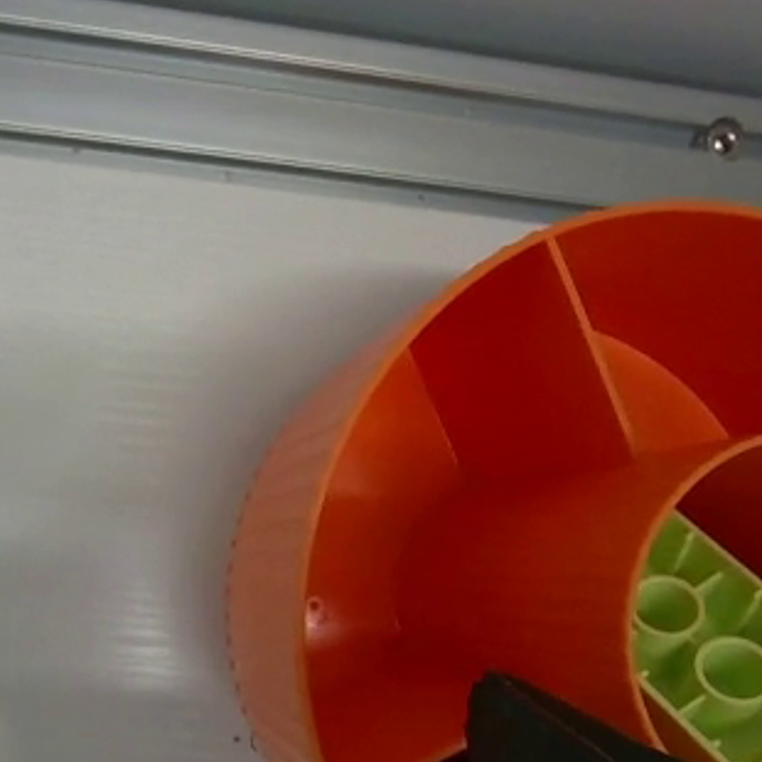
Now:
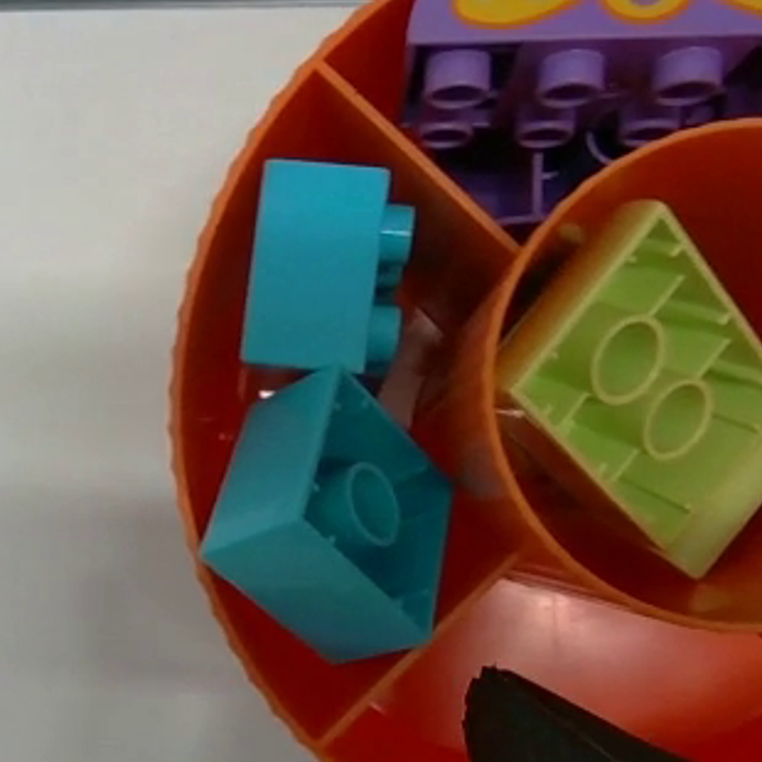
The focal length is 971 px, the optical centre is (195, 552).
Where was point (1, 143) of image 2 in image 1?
out of view
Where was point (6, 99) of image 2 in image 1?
out of view
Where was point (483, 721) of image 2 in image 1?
on the gripper
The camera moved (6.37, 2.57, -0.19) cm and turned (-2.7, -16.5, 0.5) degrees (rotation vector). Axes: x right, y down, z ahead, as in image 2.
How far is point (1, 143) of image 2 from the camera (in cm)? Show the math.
Same point in image 1: out of view, so can't triangulate
Depth by eye: about 24.6 cm
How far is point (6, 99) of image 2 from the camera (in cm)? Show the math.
Same point in image 1: out of view, so can't triangulate
Depth by eye: about 24.5 cm
